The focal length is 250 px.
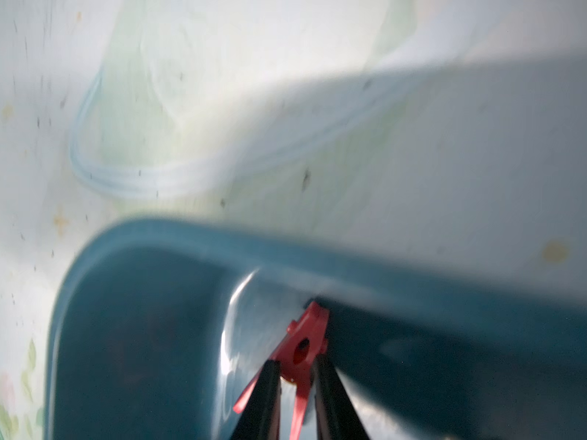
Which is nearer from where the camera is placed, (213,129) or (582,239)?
(582,239)

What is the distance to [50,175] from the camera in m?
0.209

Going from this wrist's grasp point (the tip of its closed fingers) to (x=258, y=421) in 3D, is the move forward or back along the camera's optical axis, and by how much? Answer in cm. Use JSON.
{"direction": "back", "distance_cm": 3.1}

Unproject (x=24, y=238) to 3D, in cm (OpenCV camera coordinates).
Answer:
(-25.6, 1.7, 23.2)

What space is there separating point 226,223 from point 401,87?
0.097 metres

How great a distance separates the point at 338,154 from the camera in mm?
106

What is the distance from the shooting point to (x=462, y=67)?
3.44 inches

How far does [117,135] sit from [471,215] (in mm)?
207

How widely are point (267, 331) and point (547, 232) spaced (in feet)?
0.365

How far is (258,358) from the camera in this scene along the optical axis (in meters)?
0.120

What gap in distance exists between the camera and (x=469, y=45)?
87 mm

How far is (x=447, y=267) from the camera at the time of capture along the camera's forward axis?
88 millimetres

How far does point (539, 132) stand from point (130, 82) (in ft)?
0.692

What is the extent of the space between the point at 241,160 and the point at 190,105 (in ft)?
0.155

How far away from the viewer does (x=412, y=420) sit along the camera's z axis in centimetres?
9.1

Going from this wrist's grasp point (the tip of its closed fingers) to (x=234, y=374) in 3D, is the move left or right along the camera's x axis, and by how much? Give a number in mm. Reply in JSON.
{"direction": "left", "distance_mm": 30}

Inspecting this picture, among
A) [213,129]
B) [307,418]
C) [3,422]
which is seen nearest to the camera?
[307,418]

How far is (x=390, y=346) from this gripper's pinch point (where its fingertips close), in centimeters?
3.8

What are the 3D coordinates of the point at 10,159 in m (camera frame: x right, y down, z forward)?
(-0.275, -0.055, 0.240)

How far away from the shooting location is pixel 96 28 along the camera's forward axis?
179mm

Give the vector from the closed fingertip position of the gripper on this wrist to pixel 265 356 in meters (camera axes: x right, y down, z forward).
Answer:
(-0.014, 0.009, 0.026)

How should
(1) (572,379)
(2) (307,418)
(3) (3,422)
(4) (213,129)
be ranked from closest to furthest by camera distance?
(1) (572,379) → (2) (307,418) → (4) (213,129) → (3) (3,422)

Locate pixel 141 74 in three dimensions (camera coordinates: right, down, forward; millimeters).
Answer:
(-97, -86, 159)

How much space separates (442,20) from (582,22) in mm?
37

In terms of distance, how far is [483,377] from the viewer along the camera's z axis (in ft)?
0.267

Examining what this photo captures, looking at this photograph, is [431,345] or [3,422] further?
[3,422]

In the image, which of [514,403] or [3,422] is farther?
[3,422]
